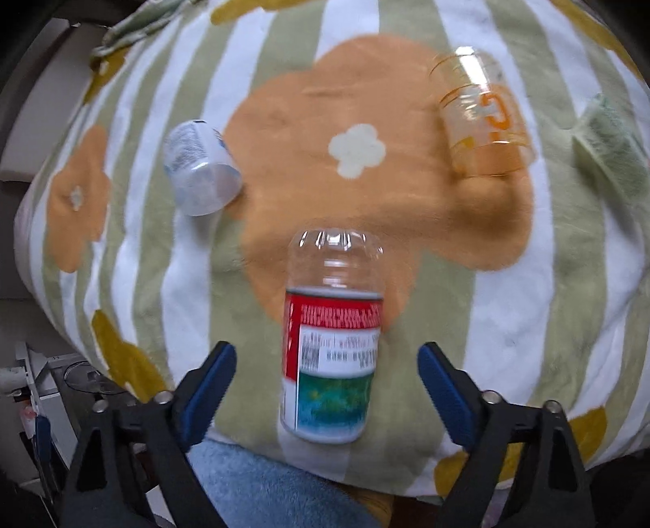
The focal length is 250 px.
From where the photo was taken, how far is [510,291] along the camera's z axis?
0.140 meters

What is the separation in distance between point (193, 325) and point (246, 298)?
7.2 centimetres

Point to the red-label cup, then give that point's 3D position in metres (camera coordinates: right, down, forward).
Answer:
(331,337), at (0.003, 0.031, 0.125)

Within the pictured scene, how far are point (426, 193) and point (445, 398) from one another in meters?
0.132

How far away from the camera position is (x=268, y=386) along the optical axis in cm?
20.0

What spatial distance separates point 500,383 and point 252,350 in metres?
0.203

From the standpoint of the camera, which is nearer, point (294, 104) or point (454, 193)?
point (454, 193)

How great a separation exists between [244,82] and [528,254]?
1.036 ft

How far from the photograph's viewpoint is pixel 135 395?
281 millimetres

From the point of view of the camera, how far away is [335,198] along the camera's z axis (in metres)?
0.180

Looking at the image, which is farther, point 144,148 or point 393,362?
point 144,148

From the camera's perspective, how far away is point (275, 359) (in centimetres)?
19.9

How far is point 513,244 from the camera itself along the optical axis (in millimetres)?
138

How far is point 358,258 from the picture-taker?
13.7 centimetres

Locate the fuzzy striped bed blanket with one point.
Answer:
(549, 284)

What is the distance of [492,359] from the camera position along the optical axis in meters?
0.142

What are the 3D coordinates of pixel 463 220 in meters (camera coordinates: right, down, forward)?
(0.094, -0.039, 0.149)

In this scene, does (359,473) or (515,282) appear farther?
(359,473)

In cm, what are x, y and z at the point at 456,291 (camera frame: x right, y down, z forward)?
(8.9, 0.9, 15.4)
